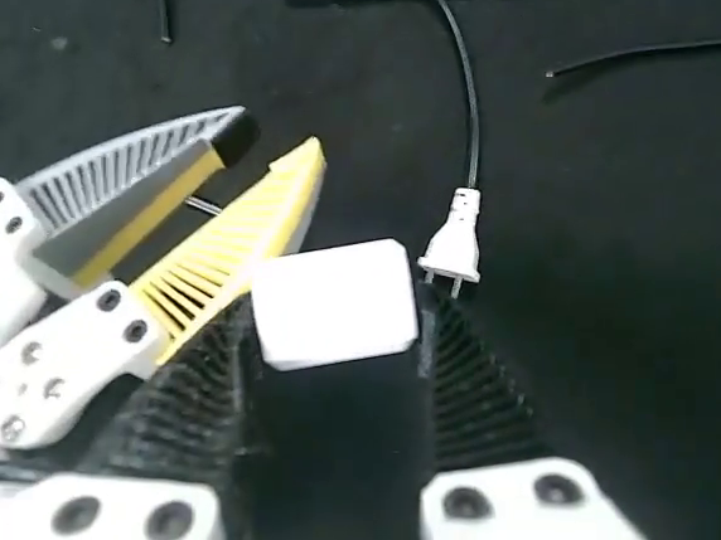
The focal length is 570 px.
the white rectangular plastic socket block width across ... 24 mm
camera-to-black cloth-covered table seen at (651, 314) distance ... 246 mm
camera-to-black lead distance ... 239 mm
